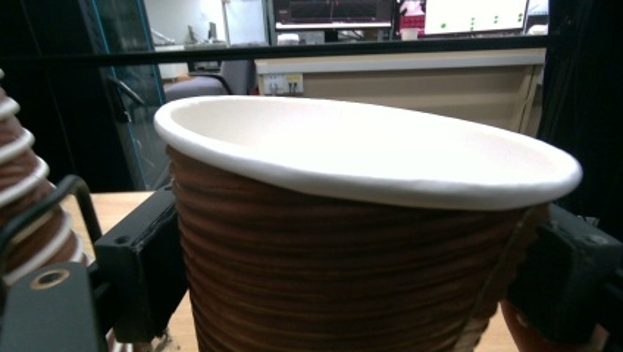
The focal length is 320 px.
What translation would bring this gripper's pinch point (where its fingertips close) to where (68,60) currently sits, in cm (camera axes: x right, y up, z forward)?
(-75.7, 36.2, 86.6)

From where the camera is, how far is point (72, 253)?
0.148 m

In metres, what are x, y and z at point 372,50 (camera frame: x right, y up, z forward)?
(0.194, 0.394, 1.003)

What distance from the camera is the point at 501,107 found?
1.450 m

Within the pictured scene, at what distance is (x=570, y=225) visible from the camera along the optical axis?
6.9 centimetres

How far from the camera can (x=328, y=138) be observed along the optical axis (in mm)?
145

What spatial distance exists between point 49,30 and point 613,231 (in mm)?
1978

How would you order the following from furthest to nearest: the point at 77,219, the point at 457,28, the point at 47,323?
the point at 457,28
the point at 77,219
the point at 47,323

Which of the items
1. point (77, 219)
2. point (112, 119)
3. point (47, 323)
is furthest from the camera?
point (112, 119)

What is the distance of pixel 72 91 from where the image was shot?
1218 millimetres

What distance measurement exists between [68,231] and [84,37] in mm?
1325

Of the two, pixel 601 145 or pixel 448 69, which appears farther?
pixel 448 69

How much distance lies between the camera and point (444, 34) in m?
1.658

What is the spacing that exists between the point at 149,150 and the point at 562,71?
185.6 centimetres

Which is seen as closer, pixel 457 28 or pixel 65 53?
pixel 65 53

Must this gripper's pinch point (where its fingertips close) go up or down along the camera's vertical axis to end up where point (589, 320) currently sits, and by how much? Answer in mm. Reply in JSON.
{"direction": "down", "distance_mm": 24}

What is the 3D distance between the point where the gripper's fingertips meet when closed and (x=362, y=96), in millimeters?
1386

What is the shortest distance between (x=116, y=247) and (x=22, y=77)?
139.7 centimetres

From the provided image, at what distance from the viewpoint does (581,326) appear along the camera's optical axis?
0.066m

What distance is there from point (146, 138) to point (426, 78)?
4.728 ft

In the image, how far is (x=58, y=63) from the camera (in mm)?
986

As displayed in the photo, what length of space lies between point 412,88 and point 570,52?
0.557 meters

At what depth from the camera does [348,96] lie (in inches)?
56.33

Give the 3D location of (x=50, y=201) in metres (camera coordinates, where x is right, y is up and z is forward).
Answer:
(-0.105, -0.011, 0.127)

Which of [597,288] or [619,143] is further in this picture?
[619,143]

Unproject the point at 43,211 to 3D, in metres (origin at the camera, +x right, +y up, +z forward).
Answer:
(-0.104, -0.014, 0.123)

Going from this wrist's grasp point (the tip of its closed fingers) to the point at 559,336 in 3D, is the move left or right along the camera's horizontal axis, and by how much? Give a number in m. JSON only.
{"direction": "right", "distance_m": 0.044}
